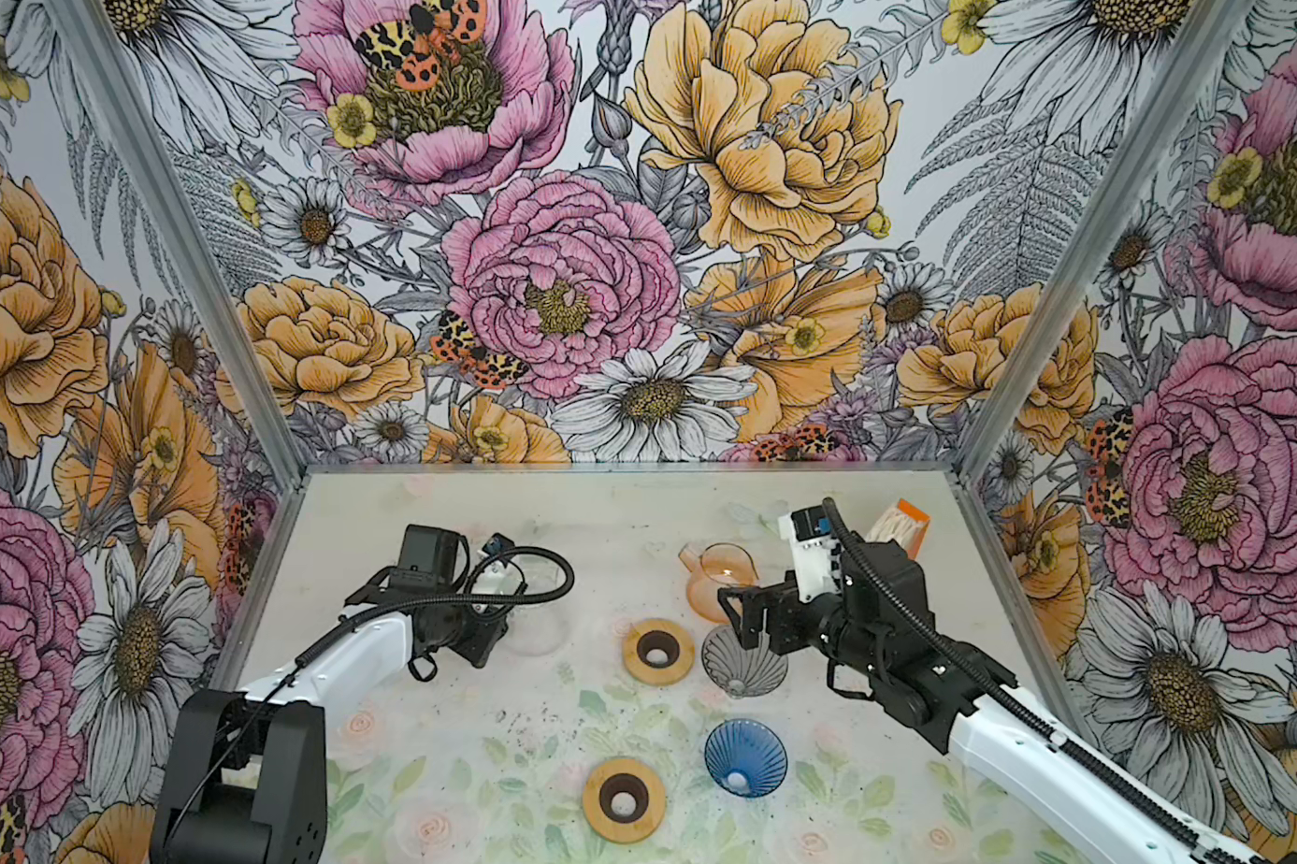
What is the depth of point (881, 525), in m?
1.018
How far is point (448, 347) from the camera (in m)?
1.094
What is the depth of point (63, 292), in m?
0.746
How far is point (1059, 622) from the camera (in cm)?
104.7
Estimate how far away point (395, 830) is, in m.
0.854
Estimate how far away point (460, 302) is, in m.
1.035
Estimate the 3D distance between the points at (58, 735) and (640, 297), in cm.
88.0
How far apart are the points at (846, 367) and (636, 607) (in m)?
0.509
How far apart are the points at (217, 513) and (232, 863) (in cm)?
71.8
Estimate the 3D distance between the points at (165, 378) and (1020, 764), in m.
1.028
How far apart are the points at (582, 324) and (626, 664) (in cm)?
50.5
